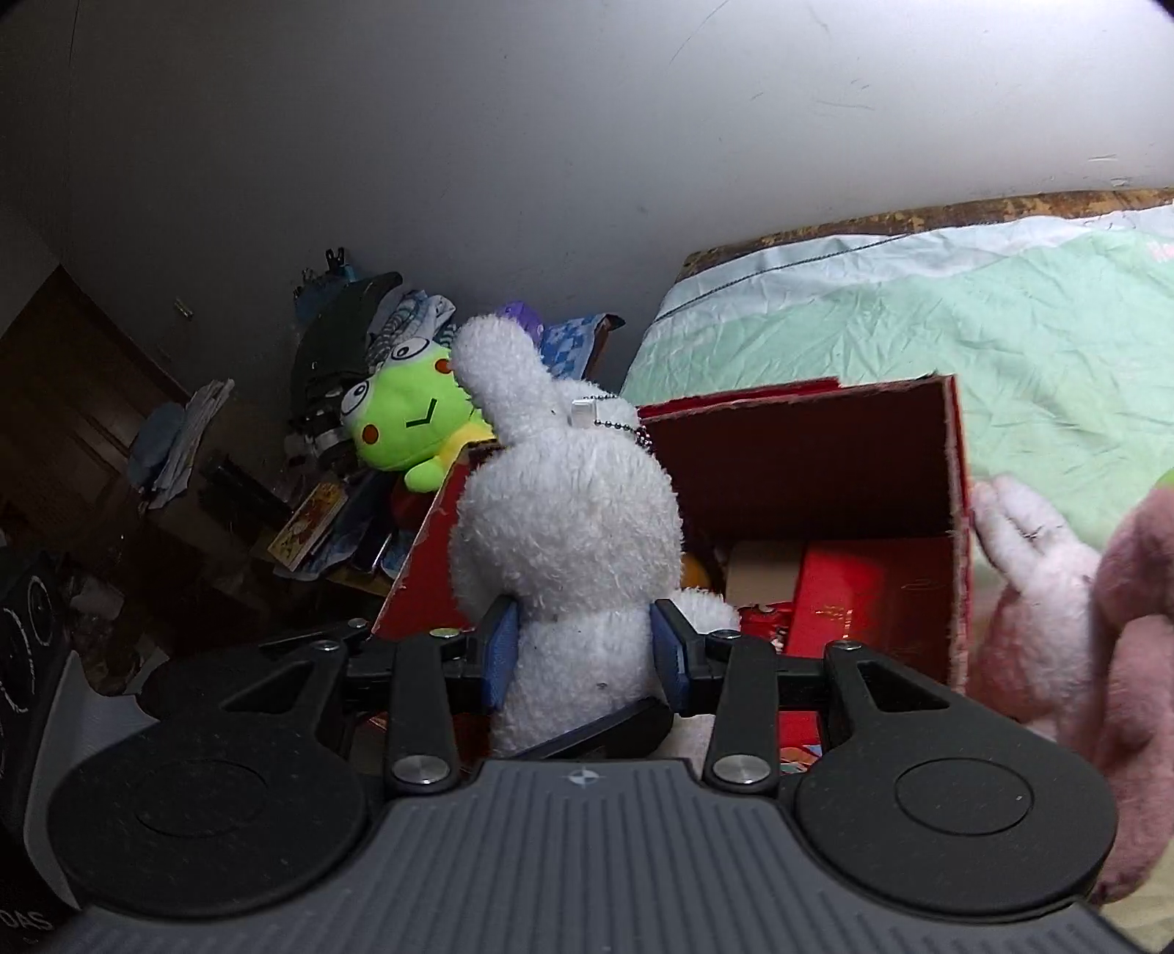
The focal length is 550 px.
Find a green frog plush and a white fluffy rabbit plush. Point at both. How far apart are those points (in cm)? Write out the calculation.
Green frog plush: at (409, 419), depth ≈ 51.6 cm
White fluffy rabbit plush: at (569, 521), depth ≈ 13.9 cm
Difference across the image ≈ 18.1 cm
Depth difference = 51.6 - 13.9 = 37.7 cm
Total distance = √(difference across the image² + depth difference²) = √(18.1² + 37.7²) = 41.8 cm
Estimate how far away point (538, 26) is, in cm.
46.3
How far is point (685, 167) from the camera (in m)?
0.57
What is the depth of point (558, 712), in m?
0.14
